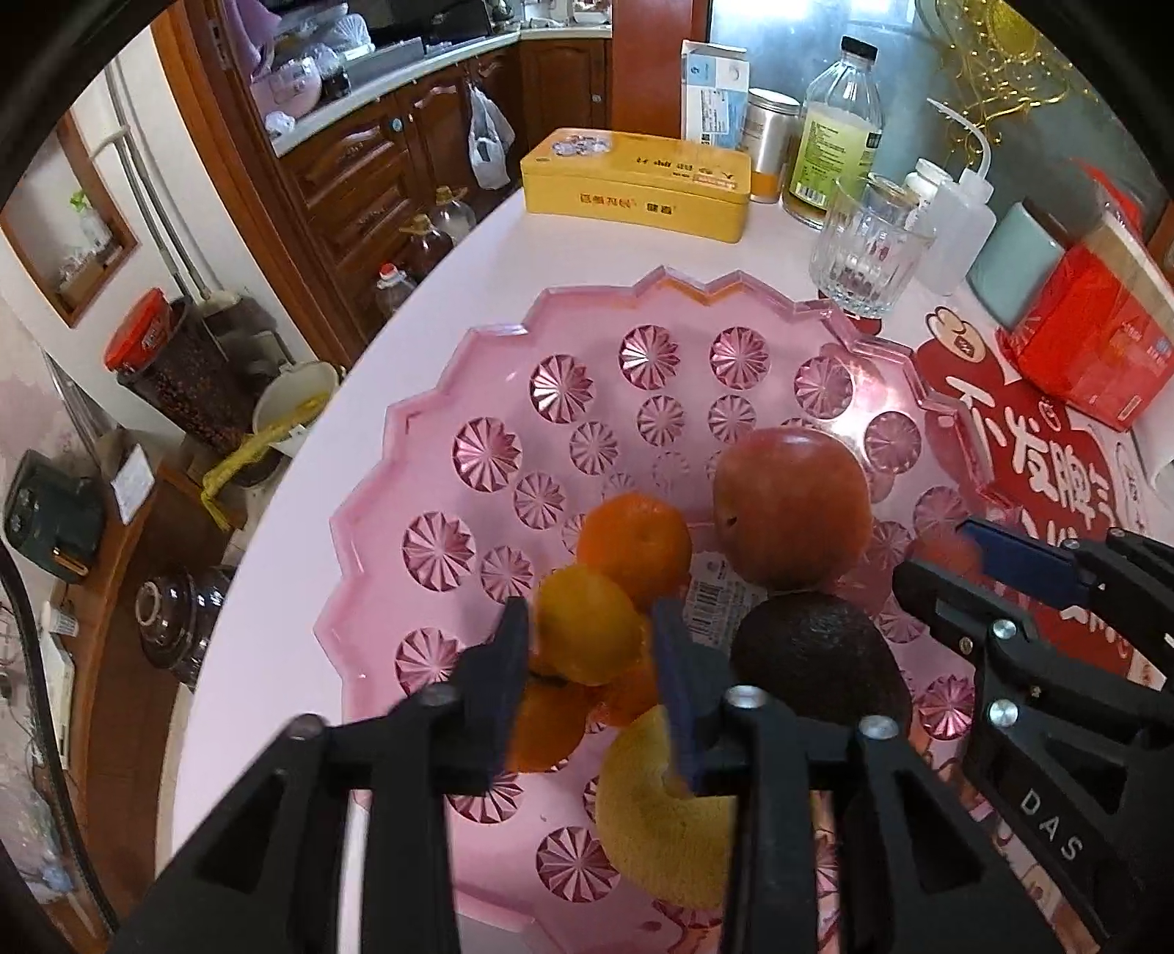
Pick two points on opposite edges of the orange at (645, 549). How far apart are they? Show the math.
Physical span ≈ 4.5 cm
Edges: (593, 510), (687, 582)
Span in pixels = sqrt((687 - 593)^2 + (582 - 510)^2) = 118 px
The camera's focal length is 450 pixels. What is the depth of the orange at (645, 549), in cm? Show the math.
Depth = focal length * physical span / span in pixels = 450 * 4.5 / 118 = 17.2 cm
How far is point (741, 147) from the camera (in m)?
0.300
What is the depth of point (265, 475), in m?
1.015
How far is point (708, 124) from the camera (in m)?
0.310
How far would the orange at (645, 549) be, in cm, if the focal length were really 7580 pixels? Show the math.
Depth = focal length * physical span / span in pixels = 7580 * 4.5 / 118 = 289.1 cm
